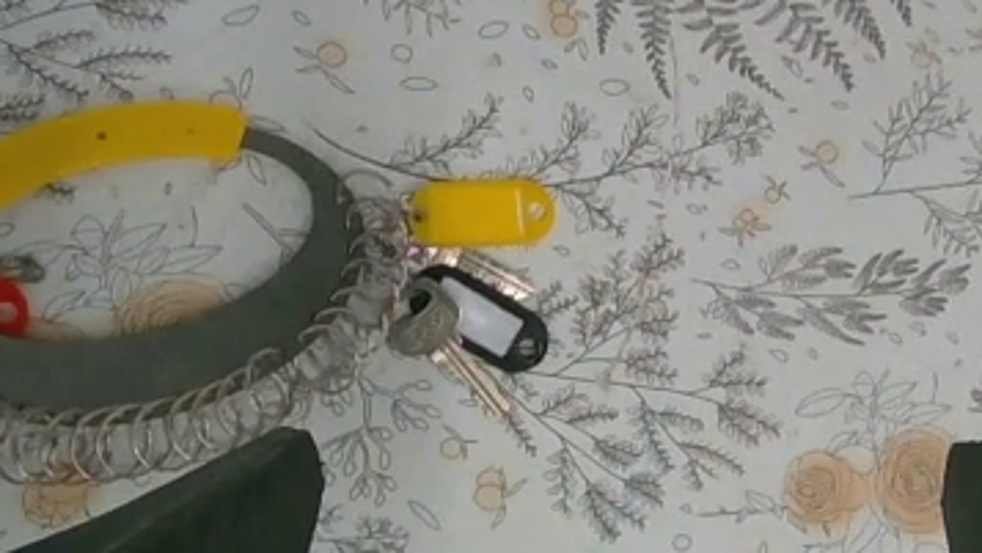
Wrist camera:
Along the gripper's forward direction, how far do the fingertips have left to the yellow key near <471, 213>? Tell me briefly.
Still 17.2 cm.
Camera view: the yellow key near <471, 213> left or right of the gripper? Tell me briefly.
Left!
